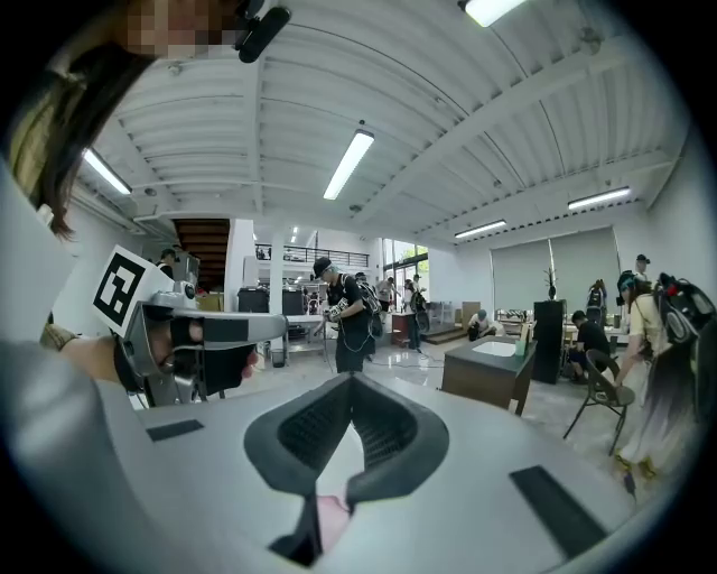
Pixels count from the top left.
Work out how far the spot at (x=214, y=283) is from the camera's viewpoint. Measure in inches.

146.5

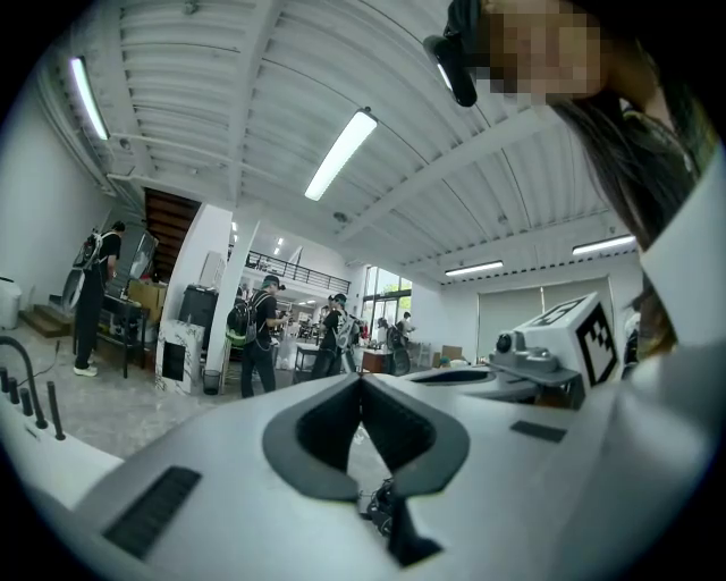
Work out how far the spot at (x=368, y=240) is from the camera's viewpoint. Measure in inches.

127.5

